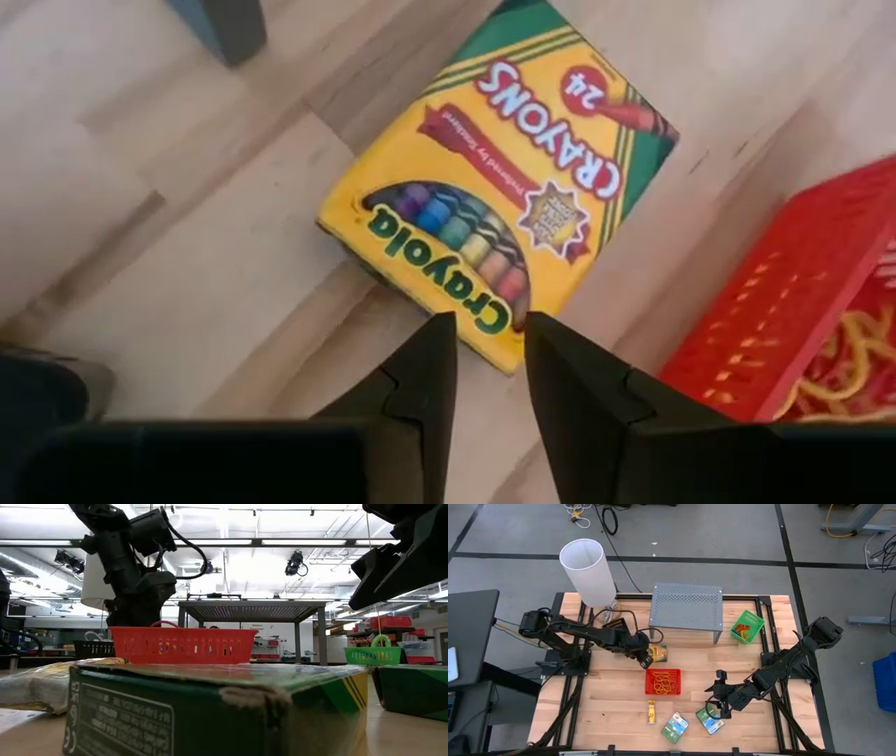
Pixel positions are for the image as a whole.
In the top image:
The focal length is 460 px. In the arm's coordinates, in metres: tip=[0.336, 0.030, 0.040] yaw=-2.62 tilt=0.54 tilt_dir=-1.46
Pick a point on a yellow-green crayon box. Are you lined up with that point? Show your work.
Yellow-green crayon box: at (511, 182)
Where the gripper would land: (471, 332)
Offset right in the image ≈ 0.011 m
Offset up in the image ≈ 0.043 m
Image right, in the arm's axes = (cos(yaw), sin(yaw)) = (cos(-2.62), sin(-2.62)) = (-0.867, -0.498)
Image up, in the arm's axes = (-sin(yaw), cos(yaw)) = (0.498, -0.867)
Move = offset right × image right + offset up × image up = 0.011 × (-0.867, -0.498) + 0.043 × (0.498, -0.867) = (0.012, -0.043) m
New position = tip + move = (0.336, 0.030) + (0.012, -0.043) = (0.348, -0.013) m
Length of the move = √(0.012² + (-0.043)²) = 0.045 m
Lined up (within 0.02 m)? 0.045 ≥ 0.02, so no
